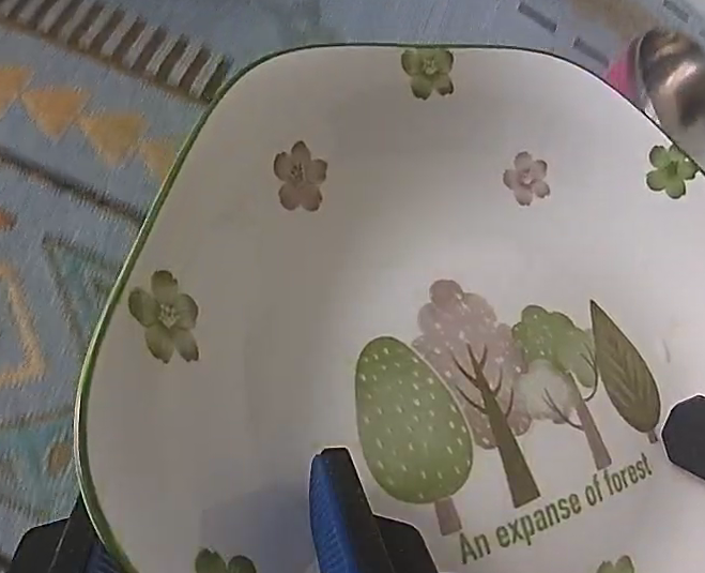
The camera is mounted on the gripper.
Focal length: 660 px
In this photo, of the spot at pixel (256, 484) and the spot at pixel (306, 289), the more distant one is the spot at pixel (306, 289).
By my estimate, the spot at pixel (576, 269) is 18.0 cm from the camera.
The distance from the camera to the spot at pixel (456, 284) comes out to 16.5 cm.
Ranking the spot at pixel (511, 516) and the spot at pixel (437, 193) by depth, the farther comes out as the spot at pixel (437, 193).
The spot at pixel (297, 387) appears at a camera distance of 13.7 cm.
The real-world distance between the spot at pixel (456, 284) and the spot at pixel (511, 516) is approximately 5.8 cm.
